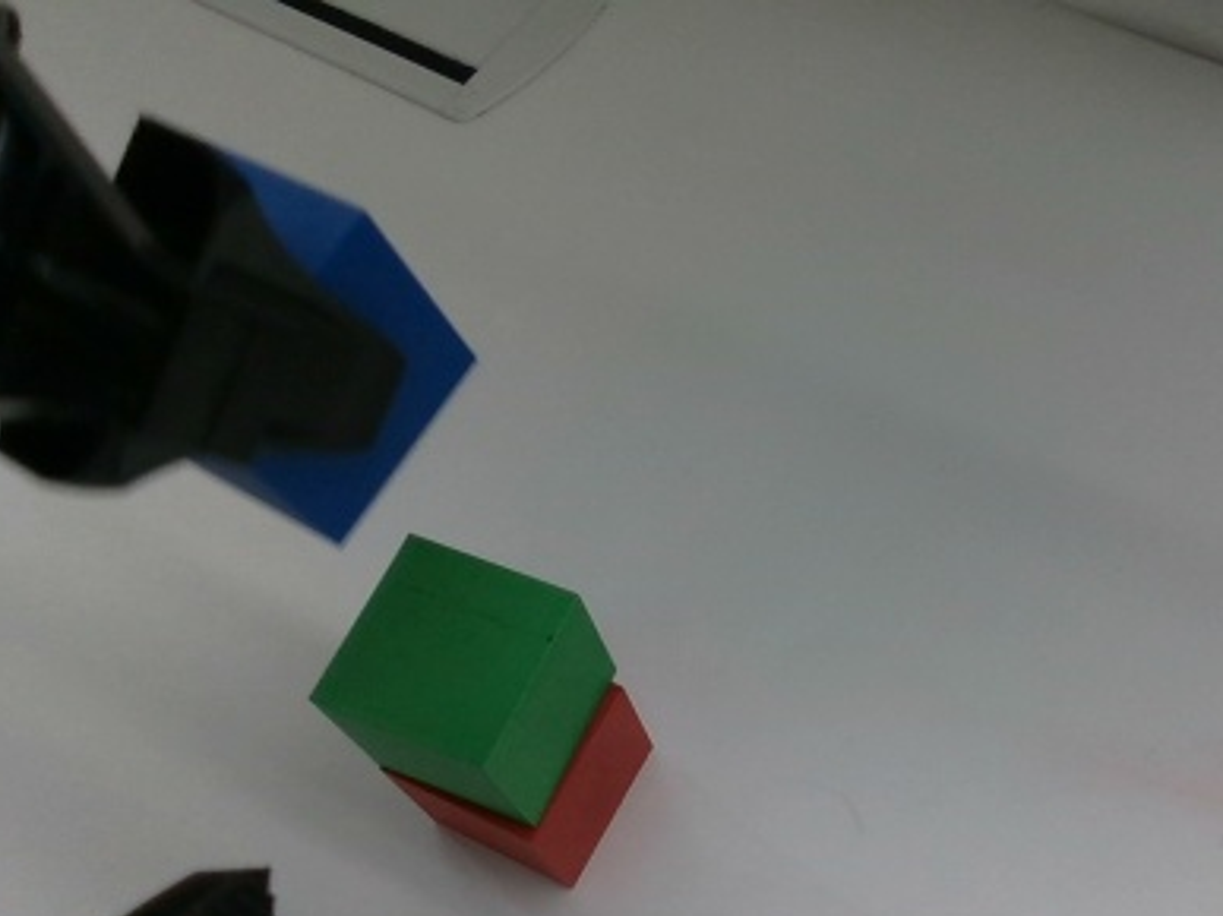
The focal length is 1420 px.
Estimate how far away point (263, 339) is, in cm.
24.3
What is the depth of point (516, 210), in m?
0.533
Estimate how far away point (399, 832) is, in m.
0.428
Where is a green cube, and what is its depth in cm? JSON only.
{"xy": [466, 680], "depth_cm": 34.0}
